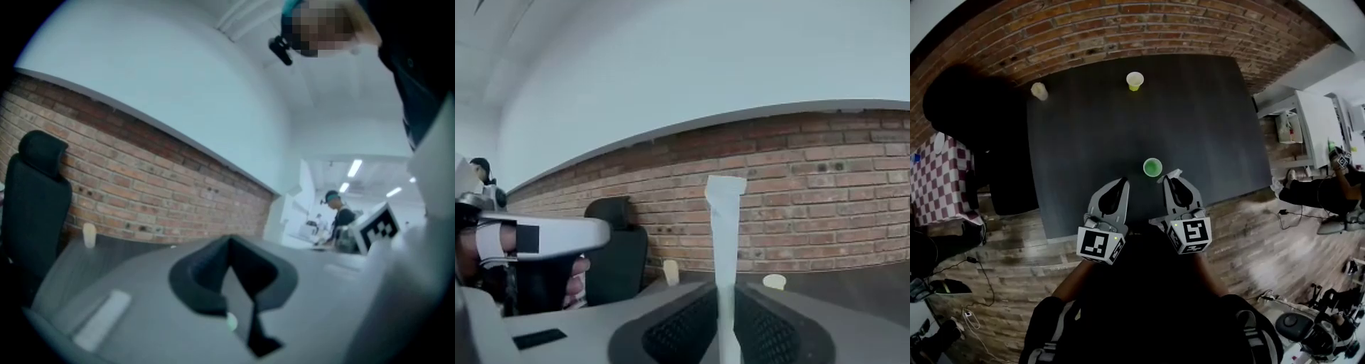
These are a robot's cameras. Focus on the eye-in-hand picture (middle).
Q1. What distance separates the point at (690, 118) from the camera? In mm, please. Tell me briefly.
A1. The estimated depth of the point at (690, 118) from the camera is 637 millimeters.

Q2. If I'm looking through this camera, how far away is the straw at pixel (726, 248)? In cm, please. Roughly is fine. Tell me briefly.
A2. The z-distance from the camera to the straw at pixel (726, 248) is 10 centimeters.

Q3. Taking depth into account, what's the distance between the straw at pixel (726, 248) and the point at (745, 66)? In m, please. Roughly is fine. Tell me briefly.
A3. The straw at pixel (726, 248) and the point at (745, 66) sit about 0.67 meters from each other.

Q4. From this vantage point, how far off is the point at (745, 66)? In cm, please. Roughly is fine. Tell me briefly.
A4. Looking through the camera, the point at (745, 66) is about 54 centimeters away.

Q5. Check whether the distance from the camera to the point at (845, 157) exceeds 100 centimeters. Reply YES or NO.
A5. NO

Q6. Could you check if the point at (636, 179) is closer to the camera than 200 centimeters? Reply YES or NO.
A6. YES

